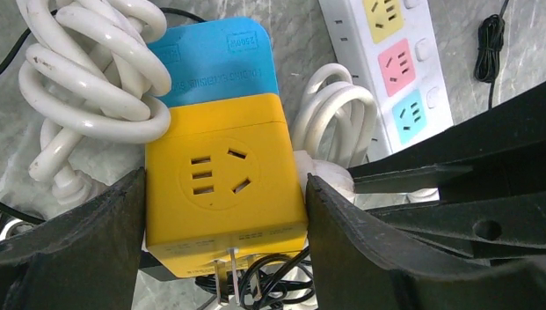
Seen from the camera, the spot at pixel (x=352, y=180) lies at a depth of 185 mm.
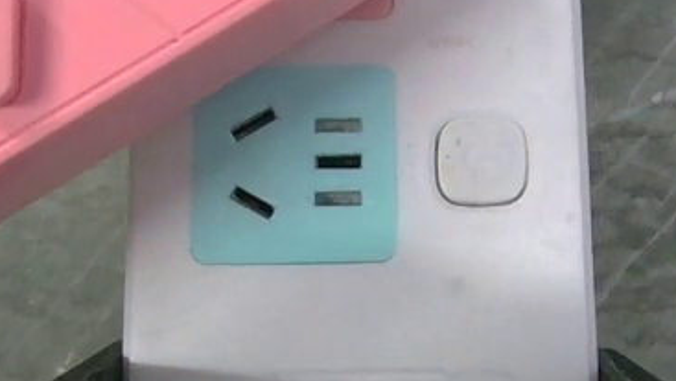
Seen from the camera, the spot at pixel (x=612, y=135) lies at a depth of 205 mm.
